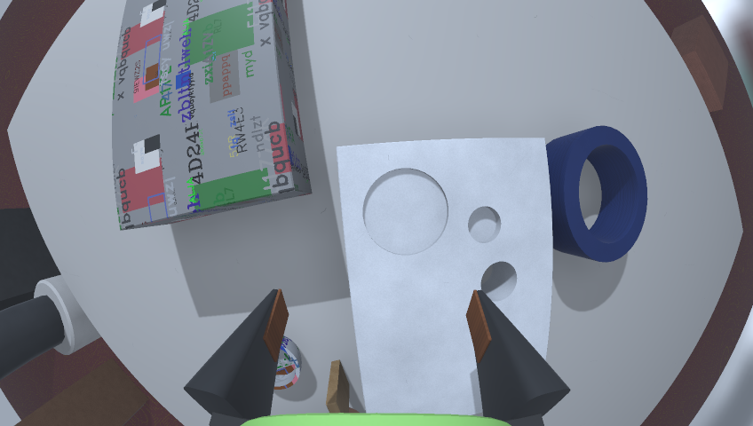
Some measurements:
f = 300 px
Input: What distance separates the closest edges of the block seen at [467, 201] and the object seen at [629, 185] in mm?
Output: 5
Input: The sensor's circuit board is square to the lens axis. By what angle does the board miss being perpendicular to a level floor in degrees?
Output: 86
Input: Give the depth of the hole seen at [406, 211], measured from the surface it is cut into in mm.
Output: 3
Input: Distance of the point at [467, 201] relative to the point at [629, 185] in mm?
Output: 161
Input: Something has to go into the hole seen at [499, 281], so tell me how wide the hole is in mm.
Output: 27
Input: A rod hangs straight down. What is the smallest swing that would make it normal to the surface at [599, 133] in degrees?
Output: 0
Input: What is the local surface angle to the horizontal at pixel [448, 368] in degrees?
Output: 0
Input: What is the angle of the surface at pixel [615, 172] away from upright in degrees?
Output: 0
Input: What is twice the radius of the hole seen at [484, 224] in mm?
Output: 23
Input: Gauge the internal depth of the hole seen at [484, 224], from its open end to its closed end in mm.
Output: 7
